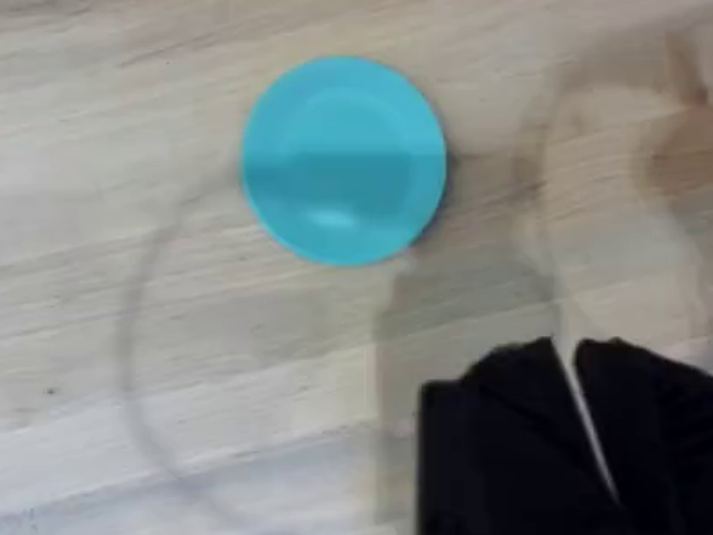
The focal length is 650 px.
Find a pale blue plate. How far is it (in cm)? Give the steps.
Location: (343, 145)
Opposite edges: (343, 58), (343, 263)
Size in pixels = 263 - 58 = 205 px
Real size ≈ 11.4 cm
Distance from the camera = focal length × real size / size in pixels = 650 × 11.4 / 205 = 36.1 cm
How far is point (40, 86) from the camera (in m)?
0.358
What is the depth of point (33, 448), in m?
0.380
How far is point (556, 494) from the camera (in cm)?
13.2
